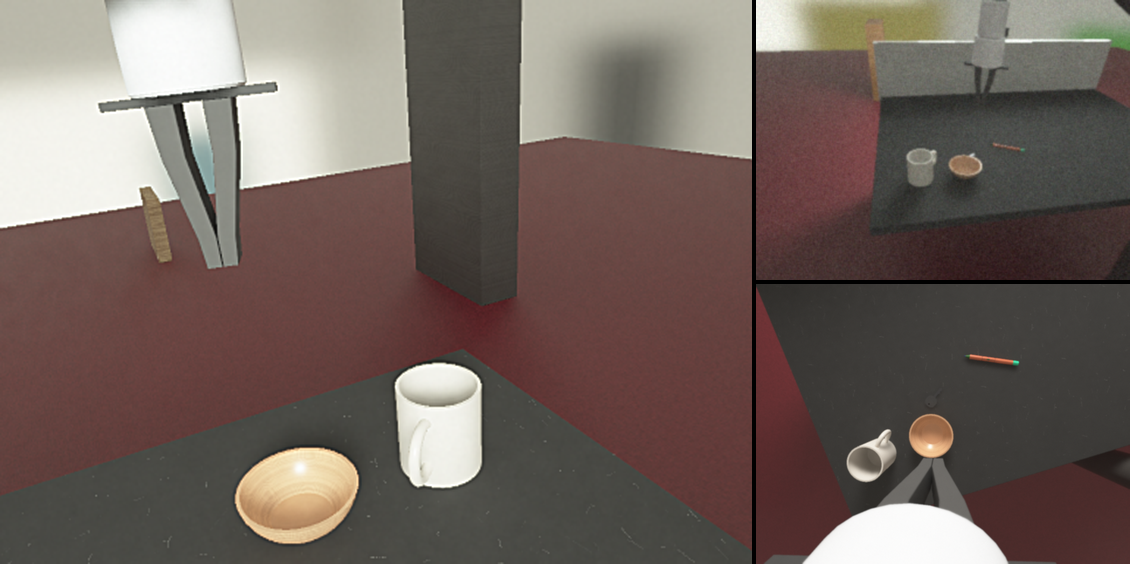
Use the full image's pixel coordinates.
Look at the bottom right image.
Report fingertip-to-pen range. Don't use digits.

Three hundred one millimetres

